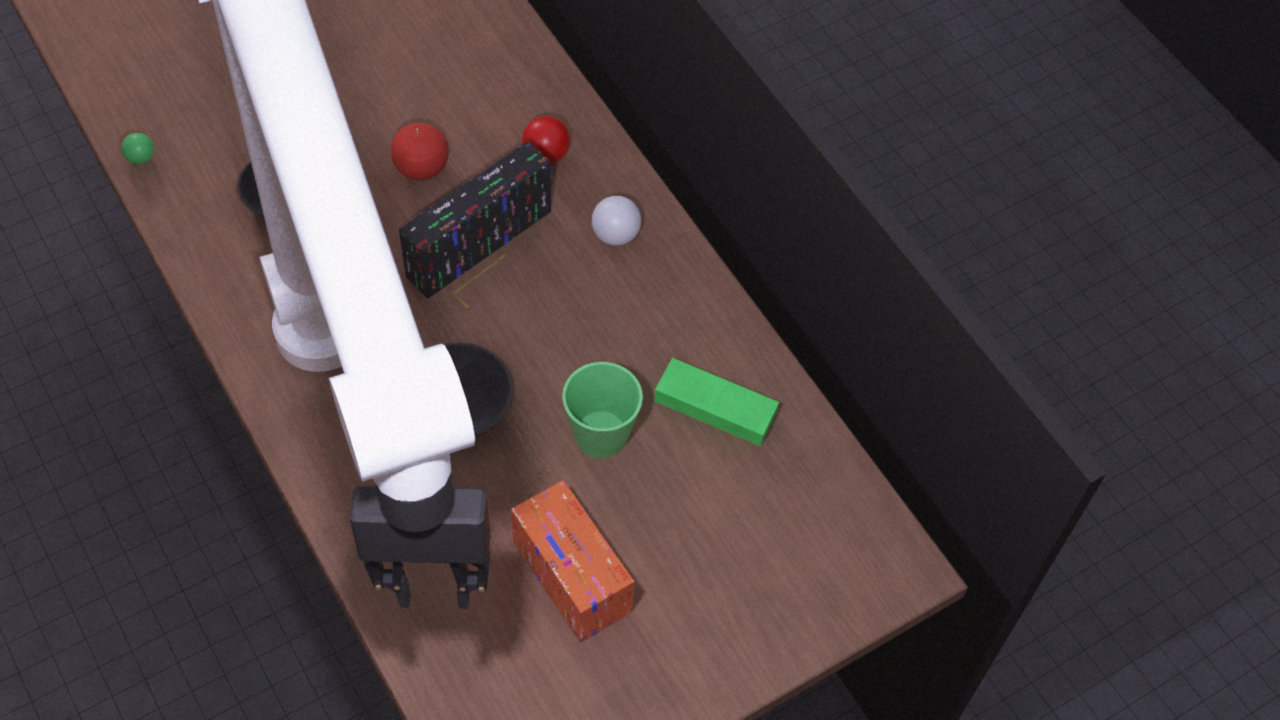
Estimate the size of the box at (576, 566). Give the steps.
Real size ~ 14.9 cm
Opposite edges: (531, 498), (614, 622)
Size in the image = sqrt((614 - 531)**2 + (622 - 498)**2) = 149 px
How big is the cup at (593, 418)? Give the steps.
Real size ~ 9.6 cm
Opposite edges: (581, 449), (615, 364)
Size in the image = sqrt((615 - 581)**2 + (449 - 364)**2) = 92 px
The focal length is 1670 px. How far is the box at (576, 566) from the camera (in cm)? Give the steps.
Distance = focal length * real size / size in the image = 1670 * 14.9 / 149 = 167.0 cm
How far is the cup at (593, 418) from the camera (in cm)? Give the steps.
Distance = focal length * real size / size in the image = 1670 * 9.6 / 92 = 174.3 cm
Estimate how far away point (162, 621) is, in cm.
254.4
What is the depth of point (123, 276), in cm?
286.5
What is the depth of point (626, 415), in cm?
178.8
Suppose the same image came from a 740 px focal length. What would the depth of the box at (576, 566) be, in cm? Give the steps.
Distance = focal length * real size / size in the image = 740 * 14.9 / 149 = 74.0 cm
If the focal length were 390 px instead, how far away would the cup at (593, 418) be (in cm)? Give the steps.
Distance = focal length * real size / size in the image = 390 * 9.6 / 92 = 40.7 cm
